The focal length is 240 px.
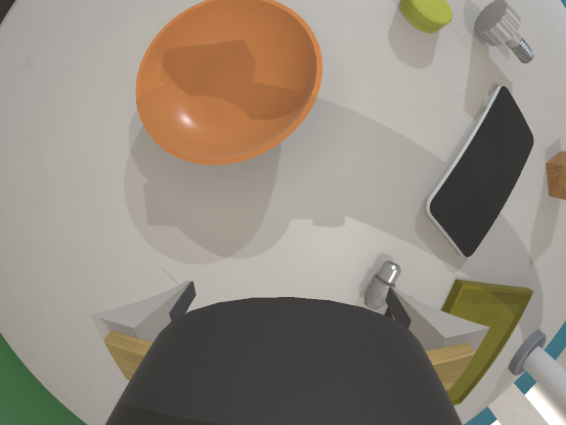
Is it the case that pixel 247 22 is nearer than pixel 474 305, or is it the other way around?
pixel 247 22

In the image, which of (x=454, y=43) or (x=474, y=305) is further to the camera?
(x=474, y=305)

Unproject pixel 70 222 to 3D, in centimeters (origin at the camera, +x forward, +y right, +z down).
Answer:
(15.5, -19.4, 0.6)

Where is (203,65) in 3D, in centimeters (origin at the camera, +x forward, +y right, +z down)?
(13.1, -5.3, -9.8)

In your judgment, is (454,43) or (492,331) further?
(492,331)

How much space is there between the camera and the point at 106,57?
128mm

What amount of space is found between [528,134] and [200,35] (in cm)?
29.1

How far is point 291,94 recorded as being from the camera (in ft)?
0.42

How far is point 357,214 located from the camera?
15.5 centimetres

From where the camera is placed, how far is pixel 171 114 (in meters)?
0.13

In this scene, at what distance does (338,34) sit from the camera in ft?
0.43

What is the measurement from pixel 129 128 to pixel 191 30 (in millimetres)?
81

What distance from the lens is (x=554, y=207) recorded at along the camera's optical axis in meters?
0.15

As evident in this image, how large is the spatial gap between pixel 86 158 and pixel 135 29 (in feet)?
0.37

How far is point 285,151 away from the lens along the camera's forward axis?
14.7 cm

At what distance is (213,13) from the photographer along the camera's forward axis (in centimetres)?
10.7

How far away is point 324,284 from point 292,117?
11.5 cm
